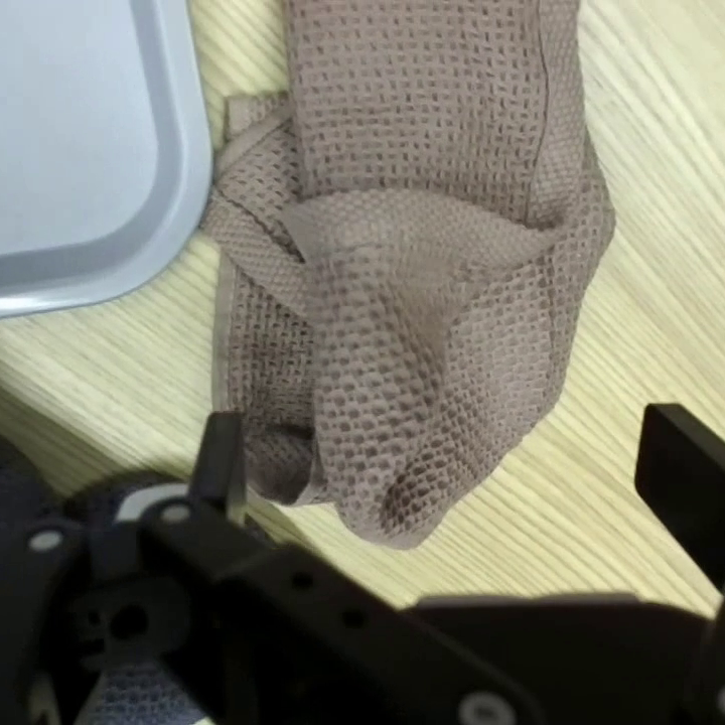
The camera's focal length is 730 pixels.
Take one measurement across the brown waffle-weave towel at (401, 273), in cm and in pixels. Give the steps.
Real size ≈ 13.8 cm
Edges: (222, 273), (592, 273)
Size in pixels = 592 - 222 = 370 px
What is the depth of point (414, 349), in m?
0.227
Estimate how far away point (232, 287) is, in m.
0.286
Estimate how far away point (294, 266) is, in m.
0.268
